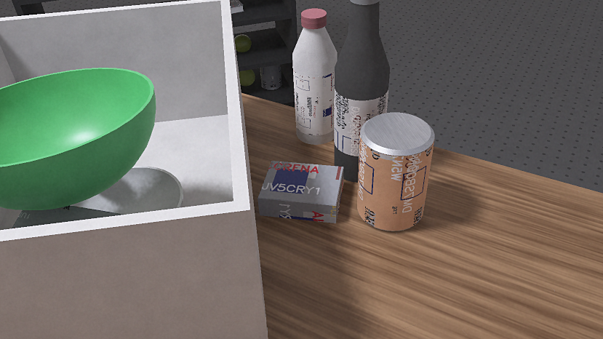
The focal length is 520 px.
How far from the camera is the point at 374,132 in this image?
520 millimetres

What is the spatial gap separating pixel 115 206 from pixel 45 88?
6.19 inches

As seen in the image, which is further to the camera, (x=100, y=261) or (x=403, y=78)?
(x=403, y=78)

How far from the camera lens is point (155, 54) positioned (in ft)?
2.24

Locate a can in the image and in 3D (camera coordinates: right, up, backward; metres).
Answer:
(393,170), at (0.090, -0.001, -0.507)

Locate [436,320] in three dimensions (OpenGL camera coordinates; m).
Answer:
(0.124, -0.138, -0.475)

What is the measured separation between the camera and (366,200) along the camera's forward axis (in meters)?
0.55

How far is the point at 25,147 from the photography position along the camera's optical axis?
0.50 meters

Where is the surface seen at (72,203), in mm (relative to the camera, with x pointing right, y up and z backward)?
(-186, -27, -420)

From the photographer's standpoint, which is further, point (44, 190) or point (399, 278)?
point (399, 278)

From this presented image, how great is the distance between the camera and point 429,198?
0.60 meters

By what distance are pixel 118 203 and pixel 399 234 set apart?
32.4 centimetres

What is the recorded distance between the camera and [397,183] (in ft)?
1.70

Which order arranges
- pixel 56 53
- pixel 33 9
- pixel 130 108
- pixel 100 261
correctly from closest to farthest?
pixel 100 261 → pixel 130 108 → pixel 56 53 → pixel 33 9

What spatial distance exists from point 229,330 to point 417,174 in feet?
0.76

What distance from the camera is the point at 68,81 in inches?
20.23

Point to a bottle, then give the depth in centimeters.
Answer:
(314,79), 63.3 centimeters

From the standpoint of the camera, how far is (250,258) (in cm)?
38.1

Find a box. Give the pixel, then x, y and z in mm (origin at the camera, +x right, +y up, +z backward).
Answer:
(302,191), at (1, -25, -579)

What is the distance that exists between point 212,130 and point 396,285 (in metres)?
0.35
